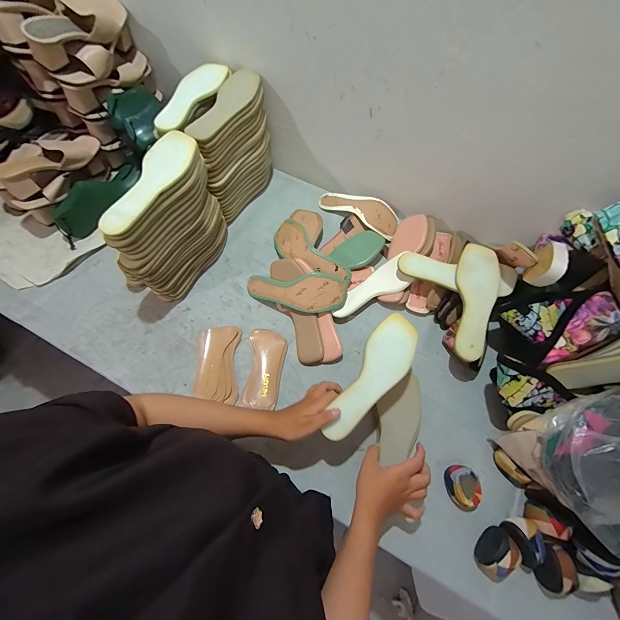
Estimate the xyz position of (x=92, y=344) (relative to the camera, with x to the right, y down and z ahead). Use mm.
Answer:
(-456, 72, 615)

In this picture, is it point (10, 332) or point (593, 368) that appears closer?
point (593, 368)

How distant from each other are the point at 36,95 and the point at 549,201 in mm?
1240

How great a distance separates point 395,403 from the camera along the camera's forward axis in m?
0.56

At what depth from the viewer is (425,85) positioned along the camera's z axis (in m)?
0.53

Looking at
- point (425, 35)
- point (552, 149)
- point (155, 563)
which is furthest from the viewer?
point (552, 149)

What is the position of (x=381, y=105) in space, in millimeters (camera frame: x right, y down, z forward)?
(144, -412, 593)

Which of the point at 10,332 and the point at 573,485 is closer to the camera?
the point at 573,485

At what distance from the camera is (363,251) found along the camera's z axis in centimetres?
71.9

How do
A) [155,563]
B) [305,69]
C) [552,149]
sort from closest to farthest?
[155,563] < [552,149] < [305,69]

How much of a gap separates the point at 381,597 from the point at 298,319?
3.693 feet

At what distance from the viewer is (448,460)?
1.805 feet

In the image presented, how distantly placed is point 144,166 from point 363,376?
532 millimetres

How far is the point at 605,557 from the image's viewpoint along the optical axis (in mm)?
431

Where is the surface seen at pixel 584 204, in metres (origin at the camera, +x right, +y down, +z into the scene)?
(0.522, -0.201, 0.559)

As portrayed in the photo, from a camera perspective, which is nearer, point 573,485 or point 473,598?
point 573,485

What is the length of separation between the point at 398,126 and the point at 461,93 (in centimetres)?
12.8

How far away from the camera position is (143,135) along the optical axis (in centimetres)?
71.7

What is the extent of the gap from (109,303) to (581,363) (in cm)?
93.1

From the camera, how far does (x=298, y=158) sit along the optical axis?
80.7cm

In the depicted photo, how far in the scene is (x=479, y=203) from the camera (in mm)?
659

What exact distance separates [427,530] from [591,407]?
0.32 meters

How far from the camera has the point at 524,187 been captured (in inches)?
23.41
